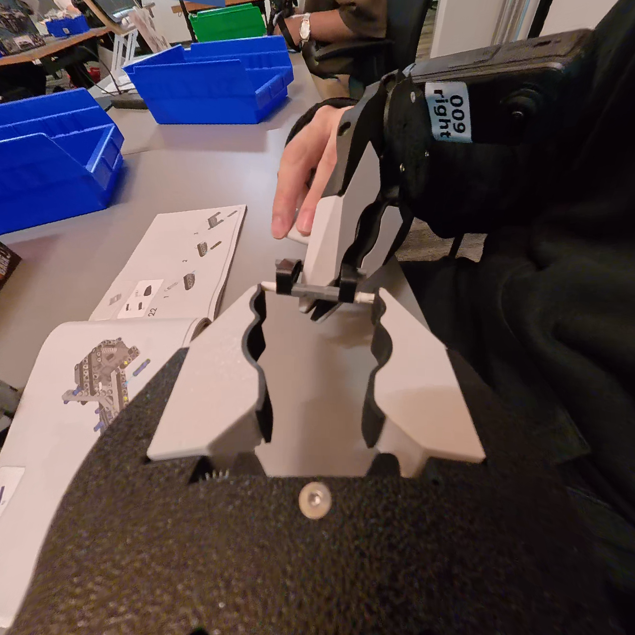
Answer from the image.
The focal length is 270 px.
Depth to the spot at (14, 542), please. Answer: The range from the camera to the spot at (14, 542) is 16.1 cm.
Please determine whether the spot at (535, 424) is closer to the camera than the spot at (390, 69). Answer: yep
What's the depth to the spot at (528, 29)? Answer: The image puts the spot at (528, 29) at a depth of 242.3 cm.
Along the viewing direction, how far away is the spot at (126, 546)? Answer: Along the camera's viewing axis, the spot at (126, 546) is 4.4 cm out.
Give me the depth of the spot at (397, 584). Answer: From the look of it, the spot at (397, 584) is 4.1 cm from the camera.
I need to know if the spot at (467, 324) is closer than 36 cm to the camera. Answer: yep
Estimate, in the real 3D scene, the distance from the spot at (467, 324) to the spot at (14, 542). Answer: The vector from the spot at (467, 324) to the spot at (14, 542) has a length of 37.5 cm.
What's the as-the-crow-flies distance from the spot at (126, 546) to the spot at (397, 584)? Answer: distance from the spot at (126, 546) to the spot at (397, 584) is roughly 4.4 cm
